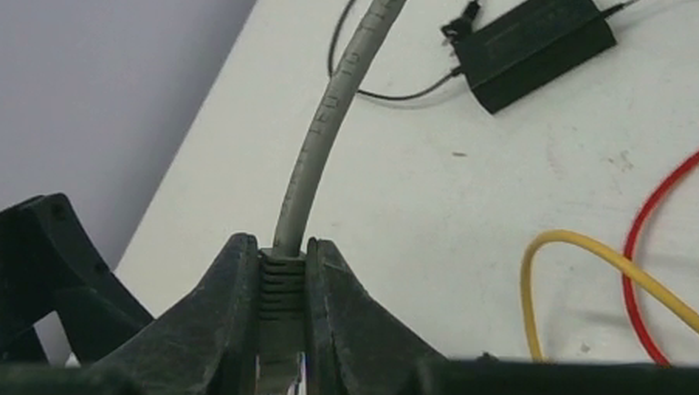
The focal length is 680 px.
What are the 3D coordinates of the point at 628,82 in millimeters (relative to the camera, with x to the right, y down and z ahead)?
(193, -80, 479)

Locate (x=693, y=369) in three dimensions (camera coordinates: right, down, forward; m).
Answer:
(0.017, 0.009, 0.036)

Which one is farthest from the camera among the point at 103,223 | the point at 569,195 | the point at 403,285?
the point at 103,223

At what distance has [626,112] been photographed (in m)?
0.468

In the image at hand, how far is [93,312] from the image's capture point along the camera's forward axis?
27.5 centimetres

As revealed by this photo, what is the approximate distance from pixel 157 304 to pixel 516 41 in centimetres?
42.5

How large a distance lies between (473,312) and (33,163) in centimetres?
51.7

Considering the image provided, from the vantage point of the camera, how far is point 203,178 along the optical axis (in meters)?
0.736

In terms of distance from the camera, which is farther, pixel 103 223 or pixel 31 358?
pixel 103 223

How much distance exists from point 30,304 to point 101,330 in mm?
33

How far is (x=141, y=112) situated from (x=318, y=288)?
75.1 cm

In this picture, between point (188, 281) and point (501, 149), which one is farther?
point (188, 281)

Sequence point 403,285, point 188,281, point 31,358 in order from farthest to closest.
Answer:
point 188,281 > point 403,285 > point 31,358

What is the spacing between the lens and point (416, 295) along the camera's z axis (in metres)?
0.497

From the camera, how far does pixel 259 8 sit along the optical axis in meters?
0.846

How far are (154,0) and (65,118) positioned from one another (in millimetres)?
185

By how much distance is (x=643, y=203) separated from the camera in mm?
427

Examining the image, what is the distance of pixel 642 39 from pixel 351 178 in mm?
252

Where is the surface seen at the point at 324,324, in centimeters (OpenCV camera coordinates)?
(-0.4, 1.8, 9.5)

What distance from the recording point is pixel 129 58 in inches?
31.03

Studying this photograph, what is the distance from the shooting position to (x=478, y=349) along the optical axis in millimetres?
448

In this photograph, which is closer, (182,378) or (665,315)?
(182,378)

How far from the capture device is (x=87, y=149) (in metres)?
0.764
